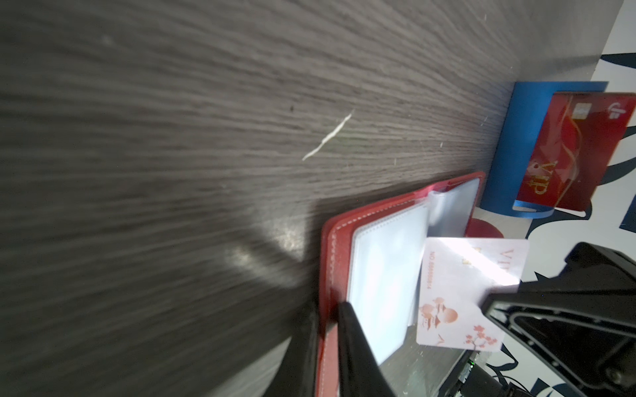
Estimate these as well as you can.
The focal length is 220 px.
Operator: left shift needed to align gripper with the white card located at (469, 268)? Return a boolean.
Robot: false
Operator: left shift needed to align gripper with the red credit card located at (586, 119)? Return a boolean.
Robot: false
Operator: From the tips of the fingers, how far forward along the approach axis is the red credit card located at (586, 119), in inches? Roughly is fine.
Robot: approximately 4 in
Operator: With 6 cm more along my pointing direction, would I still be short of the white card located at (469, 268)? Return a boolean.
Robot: false
